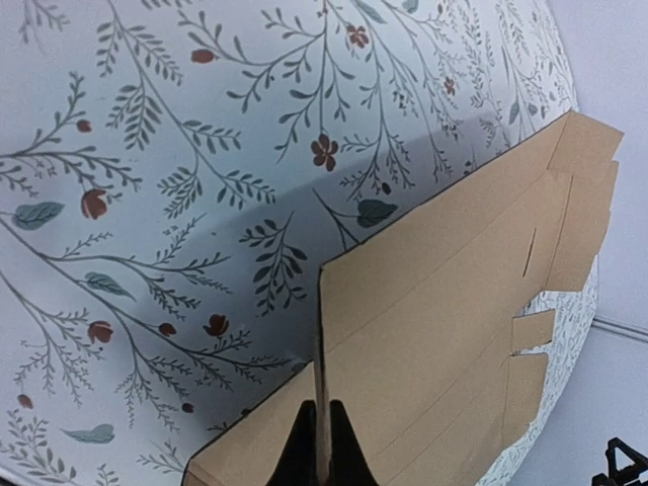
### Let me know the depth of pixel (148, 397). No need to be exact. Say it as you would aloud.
fourteen centimetres

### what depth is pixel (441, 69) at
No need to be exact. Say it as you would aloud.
twenty-two centimetres

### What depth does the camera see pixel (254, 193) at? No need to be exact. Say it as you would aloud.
sixteen centimetres

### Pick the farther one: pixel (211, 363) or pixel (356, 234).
pixel (356, 234)

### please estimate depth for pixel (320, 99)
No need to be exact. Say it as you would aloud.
seventeen centimetres

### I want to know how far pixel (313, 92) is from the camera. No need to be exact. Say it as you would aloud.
seventeen centimetres

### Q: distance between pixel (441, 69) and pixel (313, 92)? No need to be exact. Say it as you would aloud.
twelve centimetres

